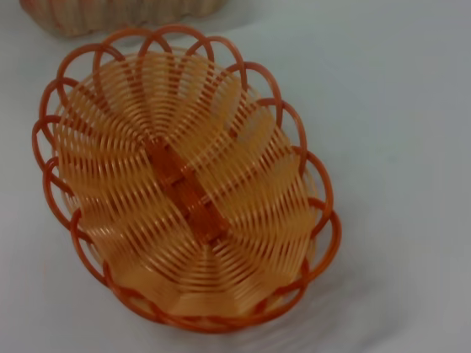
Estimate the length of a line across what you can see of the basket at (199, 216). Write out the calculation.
True size ~ 12.1 cm
Edge pixels: (70, 236), (301, 120)
Size in pixels = sqrt((301 - 70)**2 + (236 - 120)**2) = 258 px
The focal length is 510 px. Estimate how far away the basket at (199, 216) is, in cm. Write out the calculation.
Depth = focal length * true size / size in pixels = 510 * 12.1 / 258 = 23.9 cm
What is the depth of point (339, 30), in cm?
34.1
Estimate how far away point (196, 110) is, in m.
0.292
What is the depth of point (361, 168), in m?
0.283
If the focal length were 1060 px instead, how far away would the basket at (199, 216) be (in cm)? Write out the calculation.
Depth = focal length * true size / size in pixels = 1060 * 12.1 / 258 = 49.7 cm
